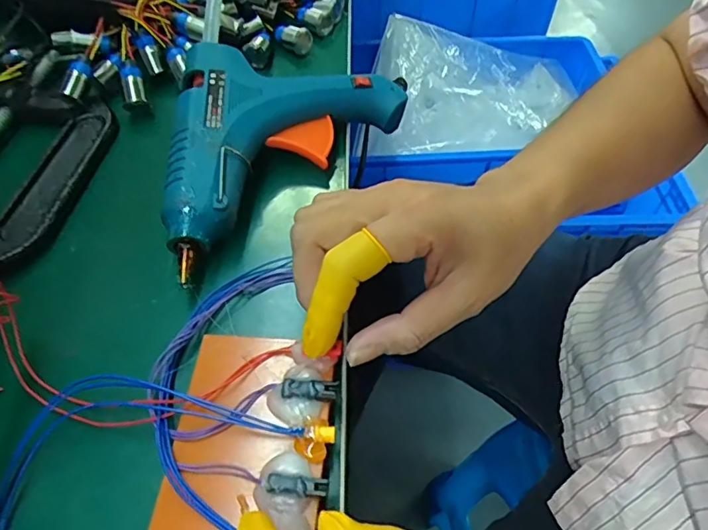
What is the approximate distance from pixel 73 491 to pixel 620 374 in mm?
331

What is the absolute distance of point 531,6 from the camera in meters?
1.147

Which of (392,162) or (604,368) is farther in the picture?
(392,162)

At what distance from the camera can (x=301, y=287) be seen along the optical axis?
0.252 metres

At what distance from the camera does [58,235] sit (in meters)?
0.326

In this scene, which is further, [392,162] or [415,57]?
[415,57]

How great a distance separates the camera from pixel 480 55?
845mm

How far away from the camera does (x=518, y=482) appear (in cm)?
58.8

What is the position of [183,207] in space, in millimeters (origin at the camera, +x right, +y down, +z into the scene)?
(-99, -34, 301)

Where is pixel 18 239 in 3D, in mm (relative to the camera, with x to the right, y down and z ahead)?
(-206, -16, 319)

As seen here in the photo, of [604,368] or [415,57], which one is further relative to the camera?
[415,57]

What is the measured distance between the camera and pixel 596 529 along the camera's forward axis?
0.339 meters

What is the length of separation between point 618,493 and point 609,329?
0.115 metres

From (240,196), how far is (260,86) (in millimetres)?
86

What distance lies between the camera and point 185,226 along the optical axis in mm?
298

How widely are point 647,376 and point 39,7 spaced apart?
1.835 feet

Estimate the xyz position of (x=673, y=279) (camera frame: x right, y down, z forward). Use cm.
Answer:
(20.8, 0.9, 33.8)

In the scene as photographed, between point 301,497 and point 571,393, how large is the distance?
26.8cm

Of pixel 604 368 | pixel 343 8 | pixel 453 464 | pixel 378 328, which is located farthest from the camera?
pixel 453 464

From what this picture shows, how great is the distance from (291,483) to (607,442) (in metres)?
0.241

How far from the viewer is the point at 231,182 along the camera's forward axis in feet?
1.048

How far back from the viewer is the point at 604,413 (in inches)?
14.02

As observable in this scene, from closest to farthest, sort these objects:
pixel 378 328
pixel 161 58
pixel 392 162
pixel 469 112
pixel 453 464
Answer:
pixel 378 328
pixel 161 58
pixel 392 162
pixel 469 112
pixel 453 464
